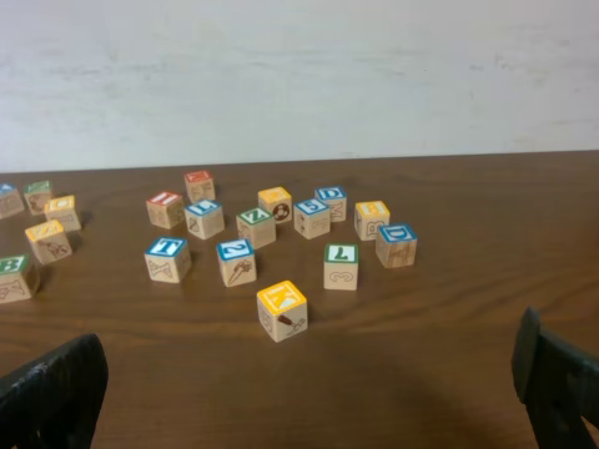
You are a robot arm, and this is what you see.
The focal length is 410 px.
<question>Is the umbrella-marked cube seen at (397, 241)'s width bigger than 1.6 cm? Return JSON.</question>
<answer>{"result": true}</answer>
<question>closest to cam between the umbrella-marked cube seen at (397, 241) and the block seen at (280, 299)? Return JSON.</question>
<answer>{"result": "block"}</answer>
<question>How long would a straight line from the block seen at (280, 299) to the umbrella-marked cube seen at (397, 241) be? In cm, please. Return JSON.</question>
<answer>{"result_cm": 13.2}</answer>
